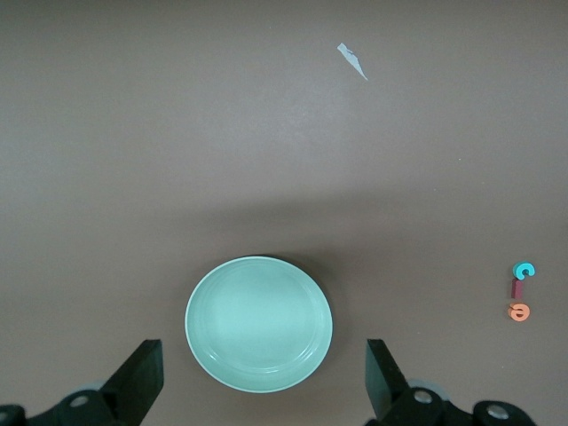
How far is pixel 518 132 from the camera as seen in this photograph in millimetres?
429

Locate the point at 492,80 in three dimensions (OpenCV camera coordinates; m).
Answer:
(0.252, -0.167, 0.417)

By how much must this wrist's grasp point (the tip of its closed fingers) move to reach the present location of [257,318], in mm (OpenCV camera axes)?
(-30, 78, 311)

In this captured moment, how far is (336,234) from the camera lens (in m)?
0.457

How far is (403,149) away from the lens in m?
0.435

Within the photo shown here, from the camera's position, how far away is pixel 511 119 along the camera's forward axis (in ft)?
1.397

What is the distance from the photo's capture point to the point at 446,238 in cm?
45.5

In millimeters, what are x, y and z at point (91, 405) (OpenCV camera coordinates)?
(-58, 56, 101)

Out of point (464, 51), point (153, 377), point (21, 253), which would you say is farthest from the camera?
point (21, 253)

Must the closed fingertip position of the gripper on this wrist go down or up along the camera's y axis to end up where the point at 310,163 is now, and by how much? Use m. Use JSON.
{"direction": "up", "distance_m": 0.130}

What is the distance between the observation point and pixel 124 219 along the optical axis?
1.500 feet

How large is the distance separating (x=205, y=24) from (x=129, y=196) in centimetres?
23.6

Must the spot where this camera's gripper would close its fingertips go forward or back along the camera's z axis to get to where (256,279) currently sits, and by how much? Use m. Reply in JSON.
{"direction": "forward", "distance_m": 0.300}

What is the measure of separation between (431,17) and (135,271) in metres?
0.496

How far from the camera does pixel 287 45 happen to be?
1.356ft

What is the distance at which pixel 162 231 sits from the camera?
460mm

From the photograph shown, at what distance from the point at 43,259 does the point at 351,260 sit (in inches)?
16.63

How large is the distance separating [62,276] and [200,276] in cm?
19.3

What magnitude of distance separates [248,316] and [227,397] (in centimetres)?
13.7

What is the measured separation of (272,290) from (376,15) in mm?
367

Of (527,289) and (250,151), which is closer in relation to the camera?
(250,151)

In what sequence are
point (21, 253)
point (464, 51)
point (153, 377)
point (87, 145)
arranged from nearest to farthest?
point (153, 377), point (464, 51), point (87, 145), point (21, 253)

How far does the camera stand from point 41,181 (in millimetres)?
450

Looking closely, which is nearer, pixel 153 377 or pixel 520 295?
pixel 153 377

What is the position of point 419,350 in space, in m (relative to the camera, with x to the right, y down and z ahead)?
(0.188, 0.189, 0.485)

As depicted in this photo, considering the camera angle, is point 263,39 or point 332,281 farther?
point 332,281

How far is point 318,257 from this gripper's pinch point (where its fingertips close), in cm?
30.3
